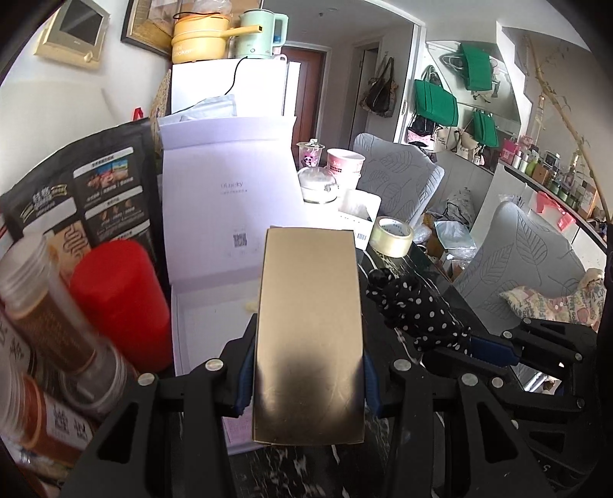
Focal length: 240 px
* **the gold box at pixel [309, 371] physical width:** 4 cm
* **the red container at pixel [115, 287] vs the black polka-dot scrunchie nearer:** the black polka-dot scrunchie
* **the white box at pixel [230, 180] depth:** 34 cm
